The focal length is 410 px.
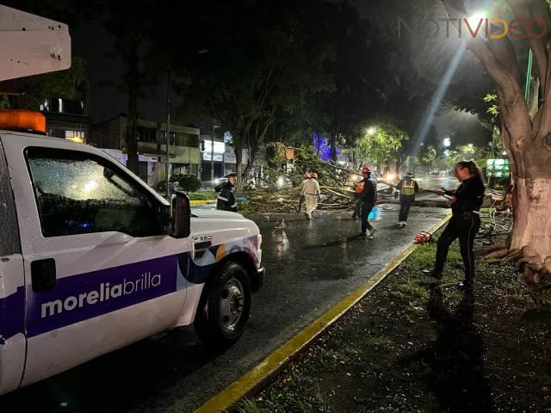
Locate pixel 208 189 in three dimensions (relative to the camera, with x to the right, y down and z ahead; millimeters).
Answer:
(-5454, -1372, 33469)

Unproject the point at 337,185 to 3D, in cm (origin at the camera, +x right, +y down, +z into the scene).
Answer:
(268, -92, 1783)

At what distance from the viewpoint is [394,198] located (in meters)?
22.4

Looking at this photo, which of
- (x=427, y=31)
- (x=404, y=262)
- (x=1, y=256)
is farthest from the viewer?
(x=427, y=31)

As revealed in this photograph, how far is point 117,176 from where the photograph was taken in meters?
2.88

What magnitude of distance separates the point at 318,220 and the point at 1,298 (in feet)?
38.5

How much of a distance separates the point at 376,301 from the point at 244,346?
2.07m

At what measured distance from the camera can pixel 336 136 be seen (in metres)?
35.2

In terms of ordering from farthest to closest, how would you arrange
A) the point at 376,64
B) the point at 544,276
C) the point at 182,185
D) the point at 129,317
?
1. the point at 376,64
2. the point at 182,185
3. the point at 544,276
4. the point at 129,317

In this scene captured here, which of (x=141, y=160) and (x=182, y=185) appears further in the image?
(x=141, y=160)

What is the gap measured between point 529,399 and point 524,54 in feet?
46.2

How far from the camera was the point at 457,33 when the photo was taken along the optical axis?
7543mm

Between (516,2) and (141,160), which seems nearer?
(516,2)

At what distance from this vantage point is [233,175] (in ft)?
30.9

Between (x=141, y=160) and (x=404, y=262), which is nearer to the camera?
(x=404, y=262)

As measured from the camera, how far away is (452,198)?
5.88 metres

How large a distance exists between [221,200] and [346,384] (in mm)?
6457

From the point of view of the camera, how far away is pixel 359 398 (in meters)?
3.01

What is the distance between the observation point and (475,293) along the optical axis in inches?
214

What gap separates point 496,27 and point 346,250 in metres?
4.68

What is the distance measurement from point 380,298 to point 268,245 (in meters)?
3.97

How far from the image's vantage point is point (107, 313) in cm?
257

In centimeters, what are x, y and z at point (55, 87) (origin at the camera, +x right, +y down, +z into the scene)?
(-482, -261, 897)
